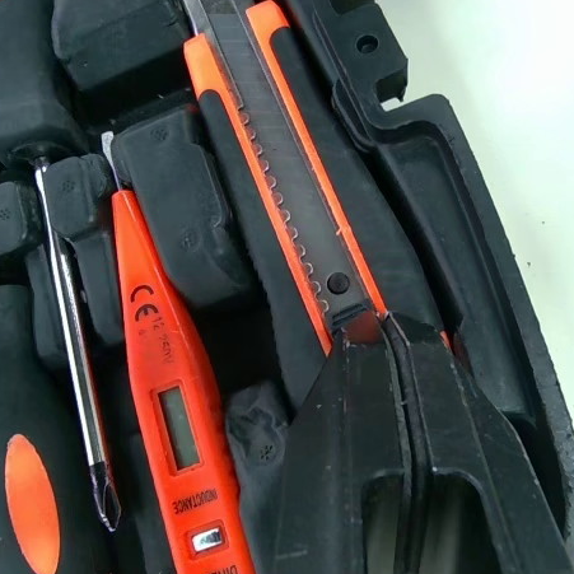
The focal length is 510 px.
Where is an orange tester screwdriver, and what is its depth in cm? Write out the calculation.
Location: (177, 397)
Edge pixels: (133, 399), (216, 382)
Size in pixels = √((216 − 133)² + (399 − 382)²) = 85 px
Real size ≈ 1.8 cm
Depth = focal length × real size / size in pixels = 510 × 1.8 / 85 = 10.8 cm
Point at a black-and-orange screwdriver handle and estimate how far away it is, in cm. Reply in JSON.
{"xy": [43, 554], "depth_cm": 10.5}
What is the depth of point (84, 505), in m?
0.111
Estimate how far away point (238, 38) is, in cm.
12.9
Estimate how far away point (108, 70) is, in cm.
13.7
